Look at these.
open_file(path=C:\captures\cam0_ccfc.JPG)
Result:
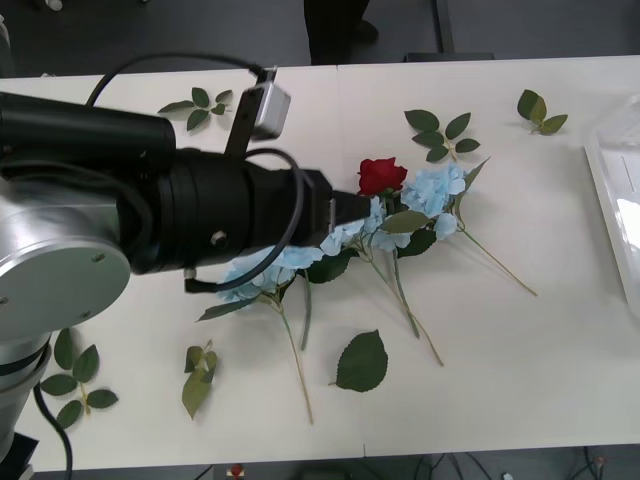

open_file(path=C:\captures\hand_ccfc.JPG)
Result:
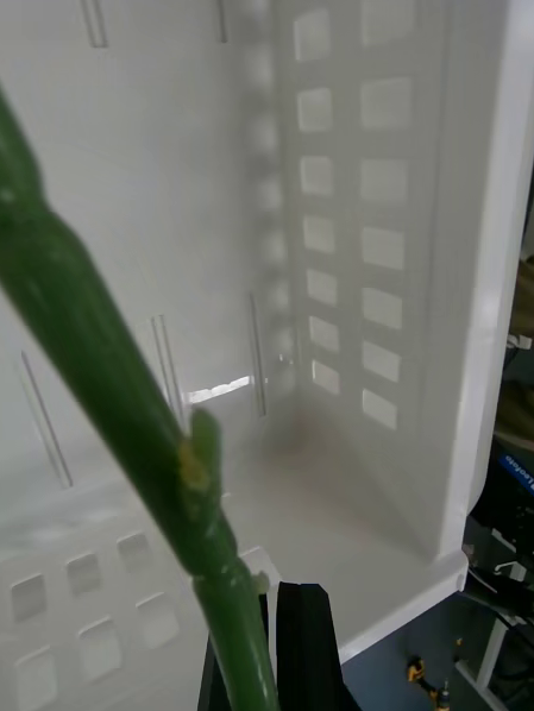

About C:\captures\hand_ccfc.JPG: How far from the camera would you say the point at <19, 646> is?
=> 0.194 m.
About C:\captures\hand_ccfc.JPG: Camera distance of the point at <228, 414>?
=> 0.248 m.
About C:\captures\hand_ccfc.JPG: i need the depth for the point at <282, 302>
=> 0.238 m.
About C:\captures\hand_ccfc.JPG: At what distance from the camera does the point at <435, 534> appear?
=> 0.209 m.
